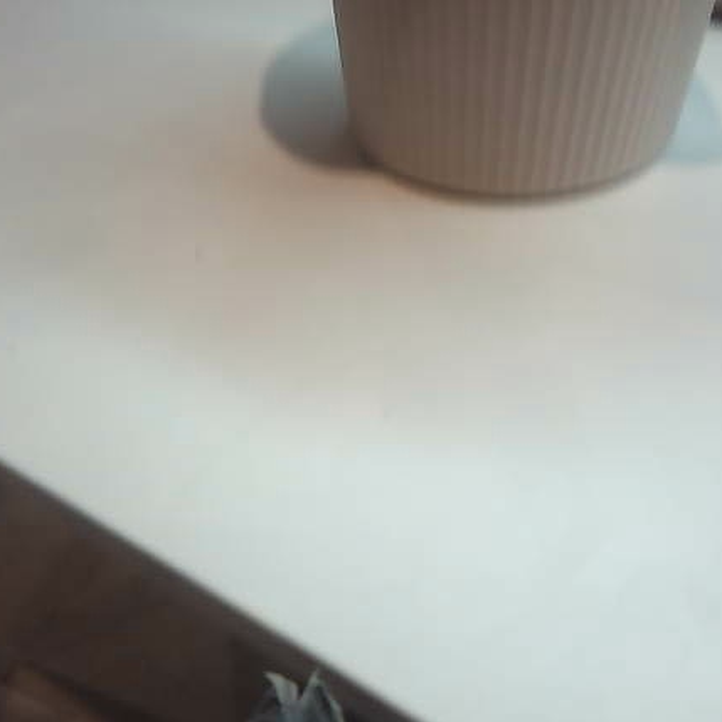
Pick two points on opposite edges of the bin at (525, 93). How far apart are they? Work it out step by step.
True span: about 17.8 cm
Opposite edges: (347, 100), (684, 100)
Span in pixels = 684 - 347 = 337 px
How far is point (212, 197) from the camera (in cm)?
42.8
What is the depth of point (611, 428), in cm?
28.5
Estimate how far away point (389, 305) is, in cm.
34.8
